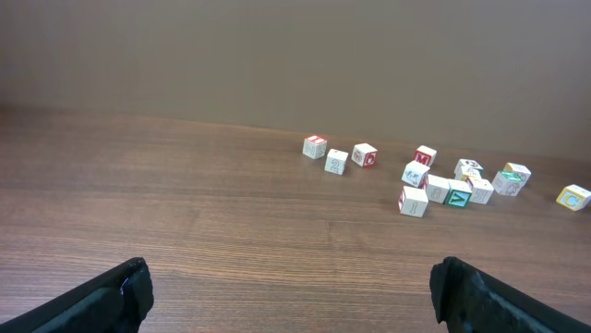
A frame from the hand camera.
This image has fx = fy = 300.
Find a red-printed cube. Give the pixel, then the depth in cm.
x=314, y=146, 52.3cm
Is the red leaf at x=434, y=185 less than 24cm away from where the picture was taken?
I don't see a red leaf.
Find a teal-printed cube and give the pixel.
x=459, y=195
